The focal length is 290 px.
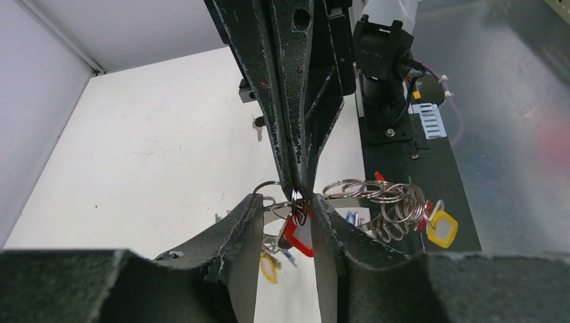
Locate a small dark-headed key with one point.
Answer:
(258, 125)

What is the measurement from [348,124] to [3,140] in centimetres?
68.4

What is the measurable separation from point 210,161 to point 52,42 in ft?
1.778

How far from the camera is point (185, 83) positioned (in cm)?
66.8

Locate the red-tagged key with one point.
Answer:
(300, 237)

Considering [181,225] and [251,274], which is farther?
[181,225]

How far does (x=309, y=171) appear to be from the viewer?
0.156m

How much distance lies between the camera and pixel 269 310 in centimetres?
39.5

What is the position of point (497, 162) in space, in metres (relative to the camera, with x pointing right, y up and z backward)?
(0.296, 0.002, -0.410)

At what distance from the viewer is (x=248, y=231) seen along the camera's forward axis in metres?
0.098

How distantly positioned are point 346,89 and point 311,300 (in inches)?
11.91

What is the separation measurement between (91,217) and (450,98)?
0.680 metres

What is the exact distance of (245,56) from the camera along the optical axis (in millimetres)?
147

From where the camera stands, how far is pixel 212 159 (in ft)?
1.785

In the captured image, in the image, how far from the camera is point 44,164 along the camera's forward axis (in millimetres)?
650

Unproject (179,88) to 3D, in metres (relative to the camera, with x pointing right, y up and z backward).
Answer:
(-0.252, 0.173, -0.666)

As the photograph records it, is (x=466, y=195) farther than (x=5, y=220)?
No

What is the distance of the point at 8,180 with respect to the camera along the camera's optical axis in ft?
1.911

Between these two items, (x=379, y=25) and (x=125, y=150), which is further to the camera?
(x=125, y=150)

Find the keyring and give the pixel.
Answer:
(376, 198)
